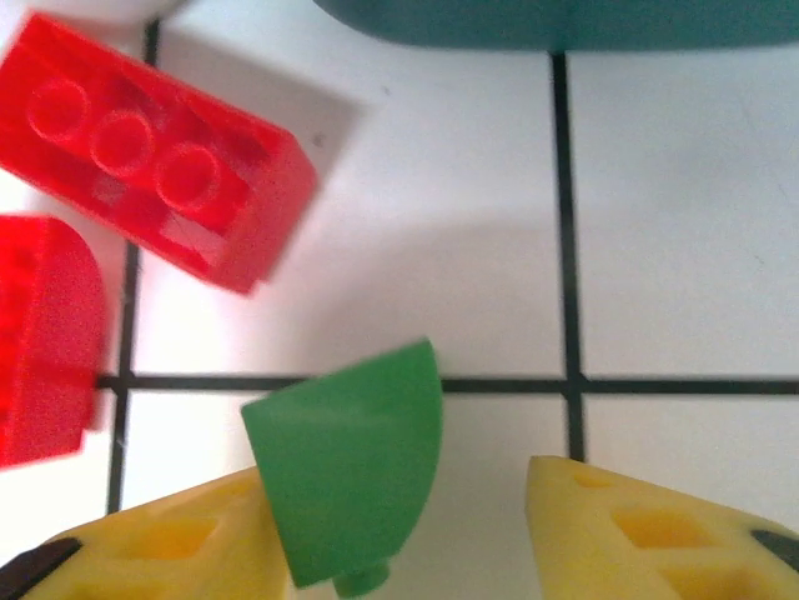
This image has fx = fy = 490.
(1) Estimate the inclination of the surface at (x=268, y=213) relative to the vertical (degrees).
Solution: About 0°.
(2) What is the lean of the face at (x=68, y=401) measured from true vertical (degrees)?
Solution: About 3°.
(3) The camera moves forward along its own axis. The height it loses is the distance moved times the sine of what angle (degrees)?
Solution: About 80°.
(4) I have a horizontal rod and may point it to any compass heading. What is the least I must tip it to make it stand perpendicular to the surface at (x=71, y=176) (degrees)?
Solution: About 49°.
